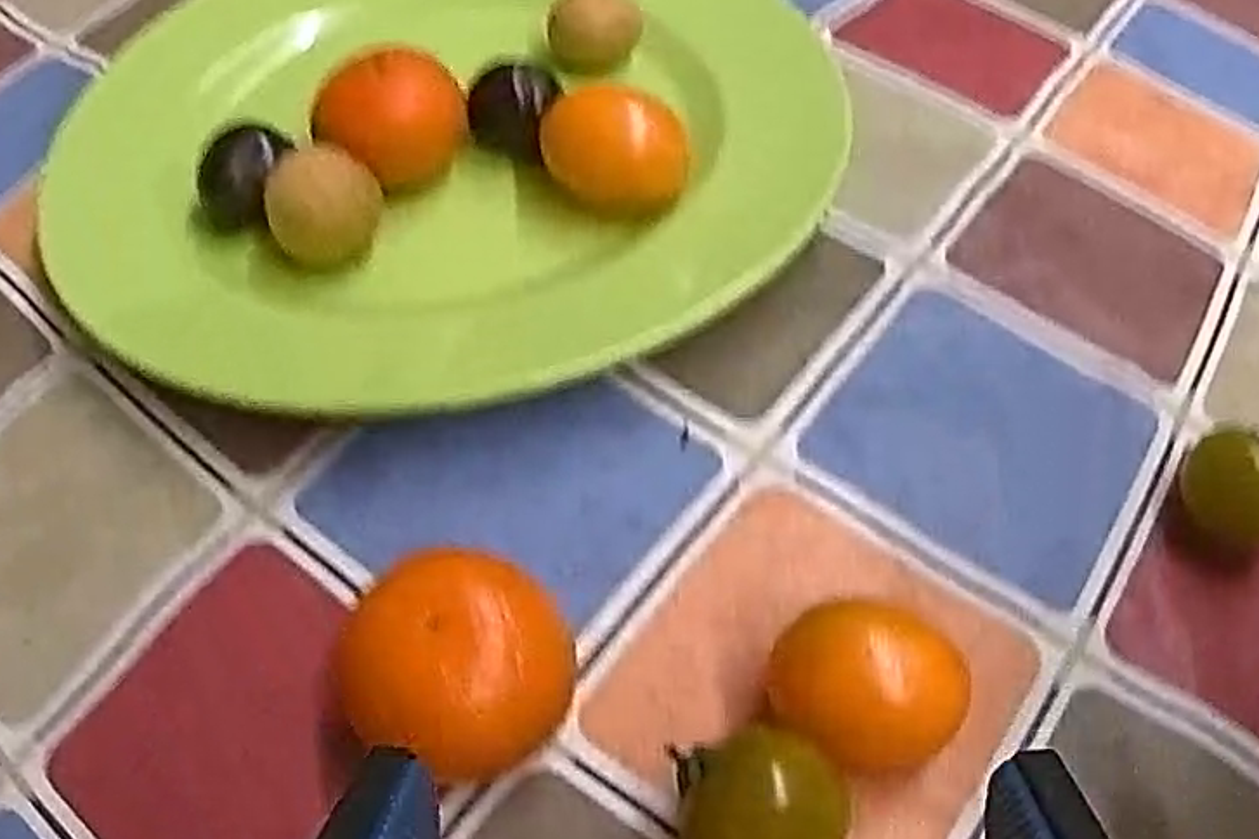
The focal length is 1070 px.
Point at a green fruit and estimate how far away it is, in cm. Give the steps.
Location: (767, 806)
Edge pixels: (682, 824), (847, 791)
Apparent size = √((847 - 682)² + (824 - 791)²) = 168 px
Real size ≈ 2.7 cm
Depth = focal length × real size / apparent size = 1070 × 2.7 / 168 = 17.2 cm
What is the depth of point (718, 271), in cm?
23.1
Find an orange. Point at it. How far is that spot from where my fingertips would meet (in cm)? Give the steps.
Where the fingertips would meet: pixel (709, 773), depth ≈ 13.1 cm
Orange: pixel (458, 659), depth ≈ 16.0 cm
Ahead = object depth - fingertip depth = 16.0 - 13.1 = 2.9 cm
Right of the fingertips ≈ -3.9 cm
Down from the fingertips ≈ -1.0 cm
Straight-line distance = √(ahead² + right² + down²) = √(2.9² + (-3.9)² + (-1.0)²) = 5.0 cm
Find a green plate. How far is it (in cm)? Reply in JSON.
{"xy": [486, 290], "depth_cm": 23.9}
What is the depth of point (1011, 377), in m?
0.245
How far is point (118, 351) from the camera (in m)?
0.205
